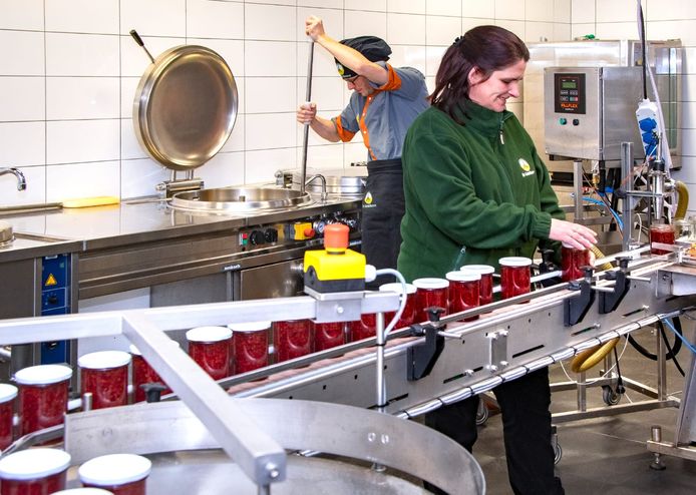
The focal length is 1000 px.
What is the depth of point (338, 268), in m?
1.618
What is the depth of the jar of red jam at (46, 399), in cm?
160.0
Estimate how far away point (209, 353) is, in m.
1.850
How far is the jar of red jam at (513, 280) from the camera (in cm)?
258.0
